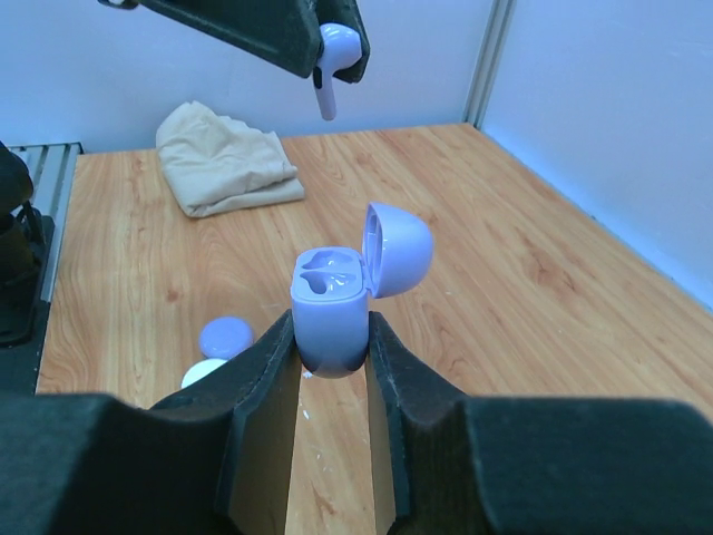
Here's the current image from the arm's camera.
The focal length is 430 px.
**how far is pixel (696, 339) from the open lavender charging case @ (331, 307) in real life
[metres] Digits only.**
0.543

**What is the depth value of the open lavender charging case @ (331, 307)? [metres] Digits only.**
0.108

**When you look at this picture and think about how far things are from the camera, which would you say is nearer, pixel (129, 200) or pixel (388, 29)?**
pixel (129, 200)

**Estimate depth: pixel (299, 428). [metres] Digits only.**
0.360

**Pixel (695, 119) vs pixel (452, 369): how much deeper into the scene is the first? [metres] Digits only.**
0.102

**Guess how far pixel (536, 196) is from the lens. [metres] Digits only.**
0.686

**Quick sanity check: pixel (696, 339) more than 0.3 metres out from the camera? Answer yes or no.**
yes

